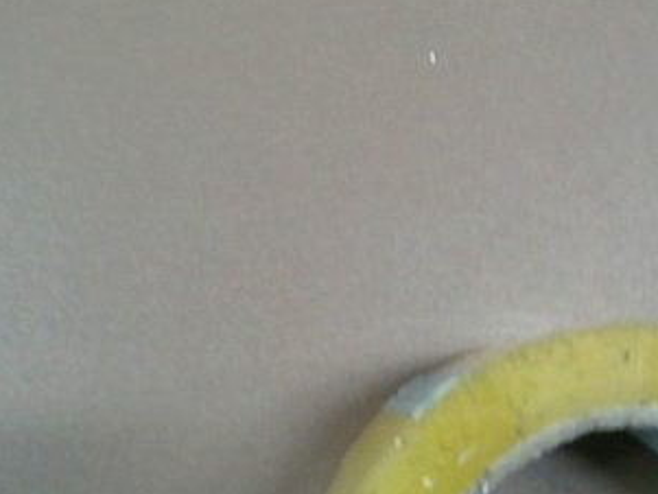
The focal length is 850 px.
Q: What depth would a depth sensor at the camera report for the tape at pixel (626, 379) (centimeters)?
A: The tape at pixel (626, 379) sits 13.4 cm from the camera.
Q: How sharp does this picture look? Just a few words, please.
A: Soft, grainy and slightly blurry
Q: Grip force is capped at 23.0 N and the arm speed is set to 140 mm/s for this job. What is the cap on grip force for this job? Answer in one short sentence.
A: The grip force is capped at 23.0 N.
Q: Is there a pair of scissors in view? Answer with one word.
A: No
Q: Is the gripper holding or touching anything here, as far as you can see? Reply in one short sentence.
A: No gripper is visible in the photo, so nothing can be seen being held or touched.
